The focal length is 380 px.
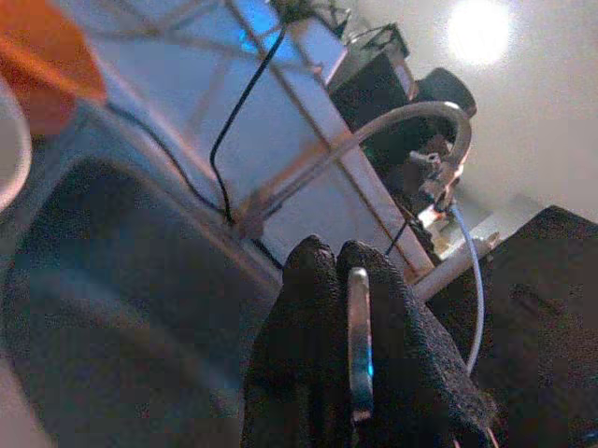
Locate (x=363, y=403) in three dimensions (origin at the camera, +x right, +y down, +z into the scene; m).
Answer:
(0.010, 0.028, 0.059)

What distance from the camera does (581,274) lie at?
0.521 metres

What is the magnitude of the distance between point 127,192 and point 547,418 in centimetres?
56.3

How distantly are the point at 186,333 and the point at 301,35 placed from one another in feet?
1.387

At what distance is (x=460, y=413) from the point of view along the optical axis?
55mm

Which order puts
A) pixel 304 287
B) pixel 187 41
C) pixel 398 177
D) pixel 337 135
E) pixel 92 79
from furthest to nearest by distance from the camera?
pixel 398 177, pixel 337 135, pixel 187 41, pixel 92 79, pixel 304 287

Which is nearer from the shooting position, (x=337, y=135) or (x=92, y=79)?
(x=92, y=79)

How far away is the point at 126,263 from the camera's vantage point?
451 millimetres

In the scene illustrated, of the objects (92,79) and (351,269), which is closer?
(351,269)

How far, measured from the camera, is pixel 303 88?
500 millimetres

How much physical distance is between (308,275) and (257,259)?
49.3 centimetres

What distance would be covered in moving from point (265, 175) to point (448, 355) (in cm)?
50.7

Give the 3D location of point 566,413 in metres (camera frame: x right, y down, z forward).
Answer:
(0.321, 0.230, 0.454)

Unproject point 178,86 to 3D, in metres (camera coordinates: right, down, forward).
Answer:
(-0.153, -0.173, 0.468)

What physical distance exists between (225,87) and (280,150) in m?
0.116

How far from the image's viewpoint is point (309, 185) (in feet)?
1.962

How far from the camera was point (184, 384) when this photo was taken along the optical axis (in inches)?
20.15

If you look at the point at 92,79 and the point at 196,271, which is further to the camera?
the point at 196,271

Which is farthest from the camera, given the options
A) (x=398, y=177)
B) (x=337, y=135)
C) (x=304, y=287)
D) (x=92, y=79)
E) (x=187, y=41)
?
(x=398, y=177)

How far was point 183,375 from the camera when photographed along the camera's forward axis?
518 millimetres

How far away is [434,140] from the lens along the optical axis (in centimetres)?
62.6

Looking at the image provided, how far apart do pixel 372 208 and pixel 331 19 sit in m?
0.305

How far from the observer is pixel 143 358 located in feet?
1.551
